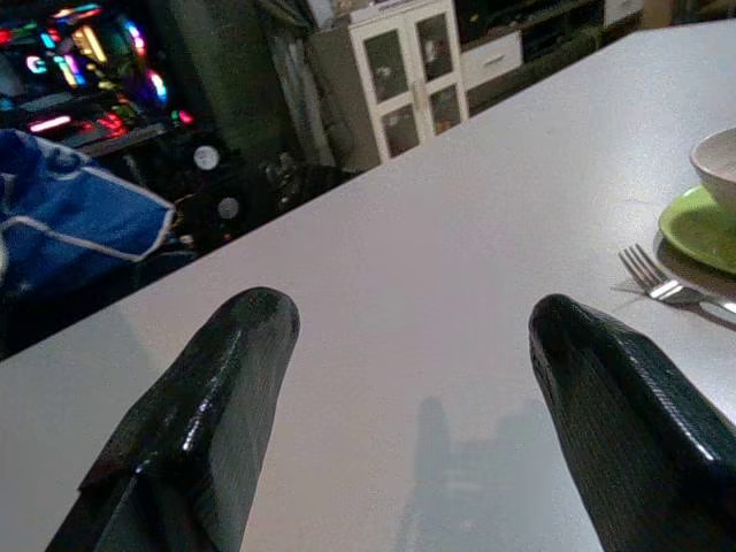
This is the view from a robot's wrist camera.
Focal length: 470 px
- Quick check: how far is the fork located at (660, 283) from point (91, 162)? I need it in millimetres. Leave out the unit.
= 753
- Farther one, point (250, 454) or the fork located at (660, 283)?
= fork located at (660, 283)
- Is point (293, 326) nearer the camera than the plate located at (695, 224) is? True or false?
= True.
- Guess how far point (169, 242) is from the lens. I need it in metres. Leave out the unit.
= 0.721
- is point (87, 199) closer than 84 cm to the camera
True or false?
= True.
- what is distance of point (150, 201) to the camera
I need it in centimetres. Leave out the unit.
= 70.2
